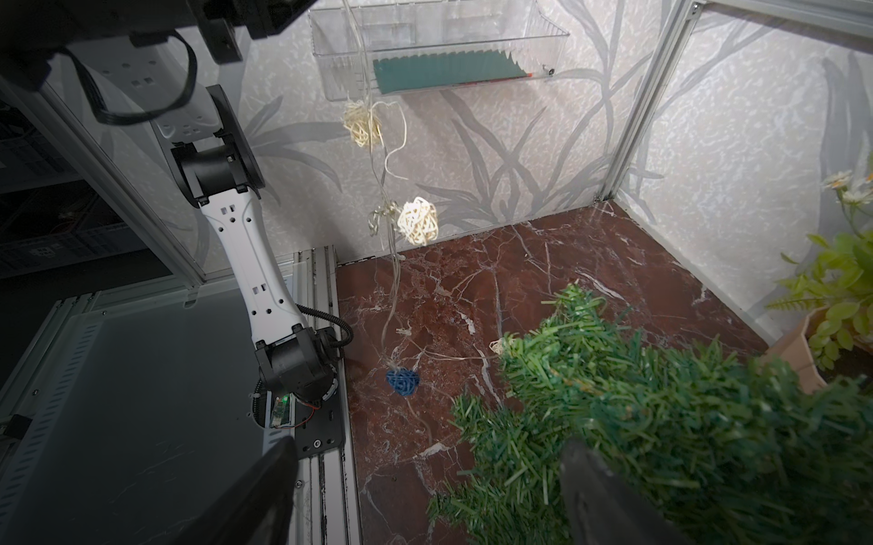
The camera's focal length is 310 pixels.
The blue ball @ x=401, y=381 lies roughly 431 mm from the fingertips.
